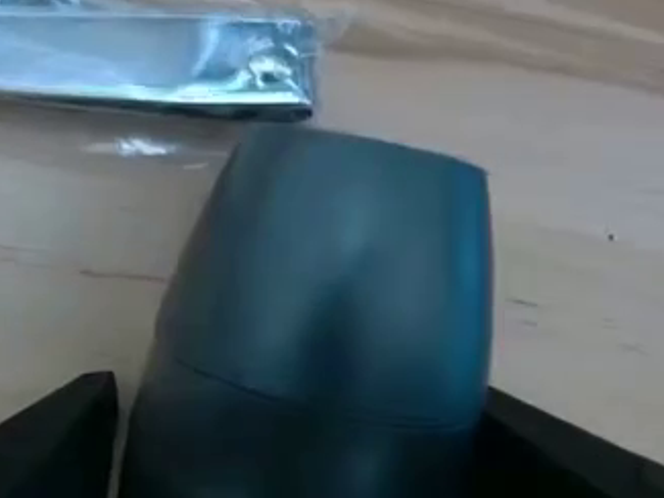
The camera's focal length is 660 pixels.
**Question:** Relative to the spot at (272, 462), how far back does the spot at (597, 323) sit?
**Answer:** 5.6 cm.

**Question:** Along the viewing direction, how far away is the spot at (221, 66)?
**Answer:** 10.6 cm.

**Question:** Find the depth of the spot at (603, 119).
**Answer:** 13.6 cm.

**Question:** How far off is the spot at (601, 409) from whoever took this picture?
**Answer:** 13.0 cm.

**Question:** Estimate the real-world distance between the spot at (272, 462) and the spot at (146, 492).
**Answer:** 1.8 cm.

